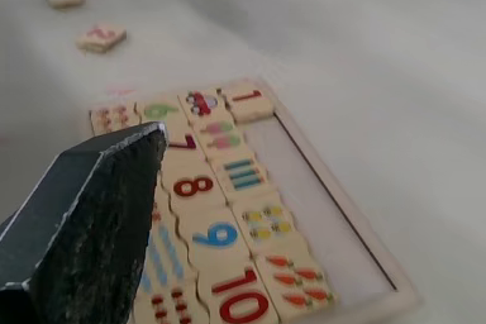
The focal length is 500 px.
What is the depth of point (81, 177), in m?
0.07
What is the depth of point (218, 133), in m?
0.30
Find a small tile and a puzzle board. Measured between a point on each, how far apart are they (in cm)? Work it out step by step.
Small tile: pixel (233, 294), depth ≈ 21.7 cm
Puzzle board: pixel (267, 267), depth ≈ 22.9 cm
Gap in the image plane ≈ 1.7 cm
Depth gap = 22.9 - 21.7 = 1.2 cm
Total distance = √(gap in the image plane² + depth gap²) = √(1.7² + 1.2²) = 2.1 cm
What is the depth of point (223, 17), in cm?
44.2
